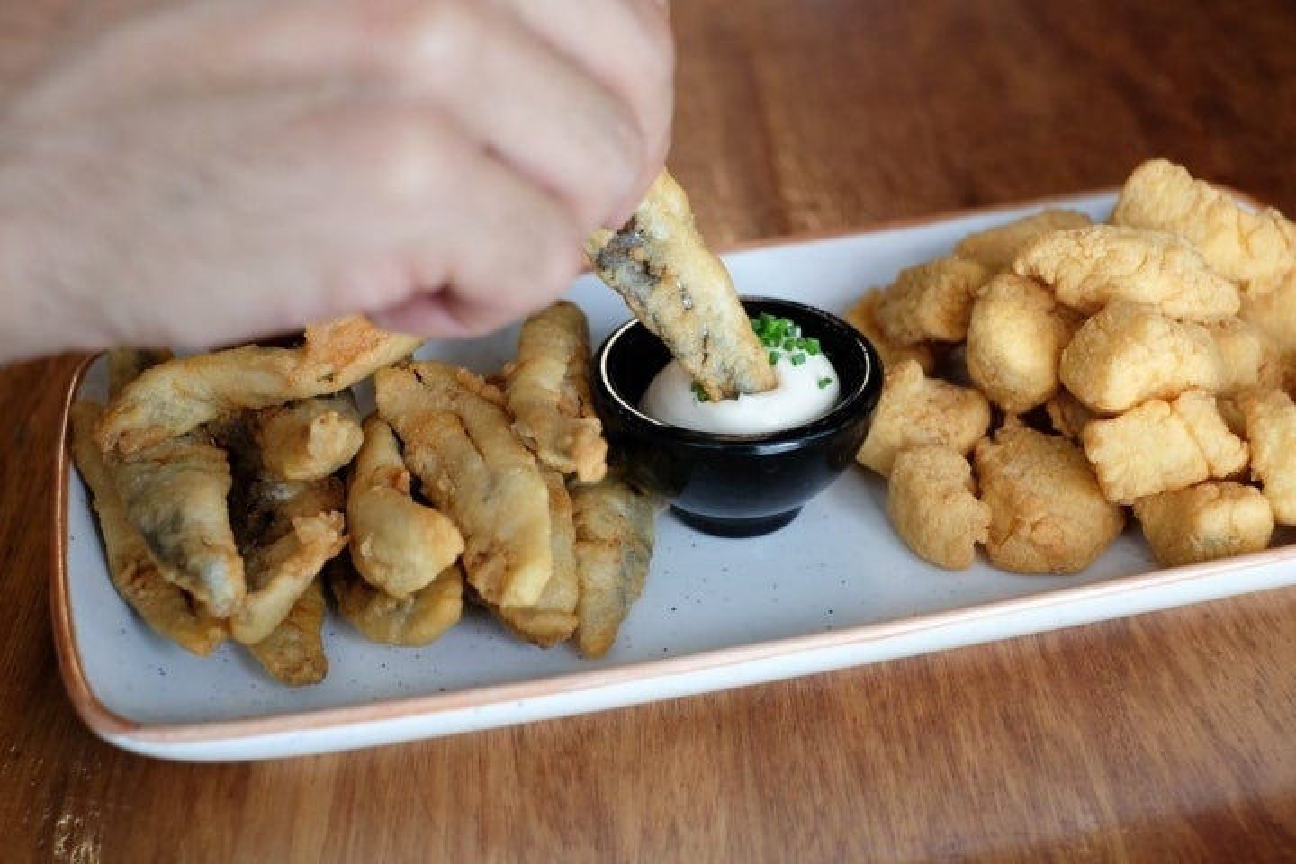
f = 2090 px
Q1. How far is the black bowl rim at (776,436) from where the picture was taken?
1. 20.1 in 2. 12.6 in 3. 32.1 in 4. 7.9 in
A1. 1

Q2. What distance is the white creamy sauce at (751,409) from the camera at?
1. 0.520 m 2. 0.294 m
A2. 1

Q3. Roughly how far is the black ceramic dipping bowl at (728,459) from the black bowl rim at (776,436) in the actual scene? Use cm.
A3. 1.3 cm.

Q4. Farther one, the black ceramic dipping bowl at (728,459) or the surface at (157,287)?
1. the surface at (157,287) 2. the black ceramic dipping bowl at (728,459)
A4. 2

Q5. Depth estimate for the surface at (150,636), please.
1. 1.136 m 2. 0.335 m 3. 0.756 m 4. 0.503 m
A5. 4

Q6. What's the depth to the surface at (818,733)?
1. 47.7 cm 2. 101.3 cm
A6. 1

